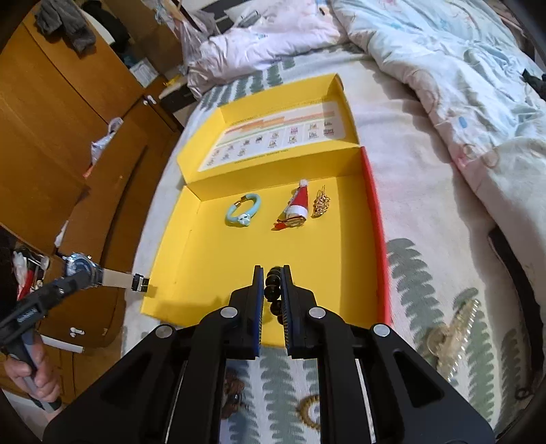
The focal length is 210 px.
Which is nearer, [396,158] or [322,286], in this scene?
[322,286]

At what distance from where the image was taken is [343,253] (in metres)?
0.24

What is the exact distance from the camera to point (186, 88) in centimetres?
117.7

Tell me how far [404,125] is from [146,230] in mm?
606

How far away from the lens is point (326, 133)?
31.1cm

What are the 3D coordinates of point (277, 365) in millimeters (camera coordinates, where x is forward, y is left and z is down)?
(214, -10, 178)

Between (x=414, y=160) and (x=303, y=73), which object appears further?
(x=303, y=73)

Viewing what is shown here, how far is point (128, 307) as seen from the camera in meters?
0.38

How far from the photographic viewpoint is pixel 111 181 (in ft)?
2.67

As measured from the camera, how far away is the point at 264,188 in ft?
1.20

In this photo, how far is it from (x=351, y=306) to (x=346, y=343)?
0.17 m

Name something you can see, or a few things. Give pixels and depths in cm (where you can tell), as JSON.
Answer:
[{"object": "black bead bracelet", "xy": [273, 289]}, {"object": "gold clip", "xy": [320, 203], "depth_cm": 29.3}]

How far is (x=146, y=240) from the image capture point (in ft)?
1.44

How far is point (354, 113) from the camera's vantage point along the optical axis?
348 mm

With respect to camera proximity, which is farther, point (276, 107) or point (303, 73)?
point (303, 73)

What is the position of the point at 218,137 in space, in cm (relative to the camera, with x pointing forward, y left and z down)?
(47.9, 12.5, -20.2)

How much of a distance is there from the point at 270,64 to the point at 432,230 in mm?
753

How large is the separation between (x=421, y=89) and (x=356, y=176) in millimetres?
235
